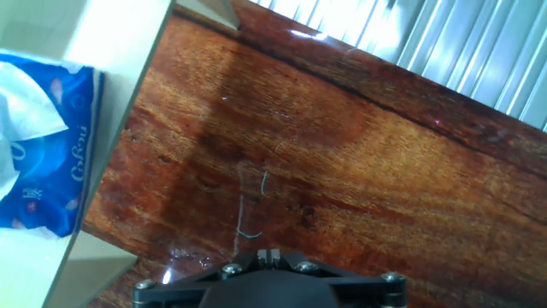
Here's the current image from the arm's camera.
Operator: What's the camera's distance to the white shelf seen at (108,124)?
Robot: 32.6 cm
